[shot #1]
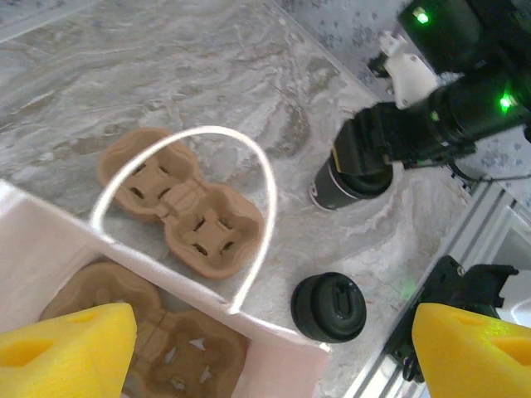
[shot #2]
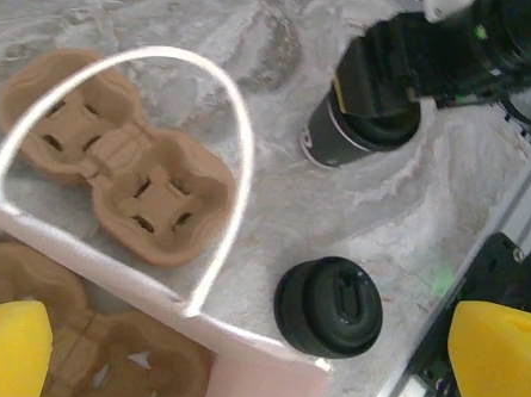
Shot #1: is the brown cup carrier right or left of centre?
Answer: left
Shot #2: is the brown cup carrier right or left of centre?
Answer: left
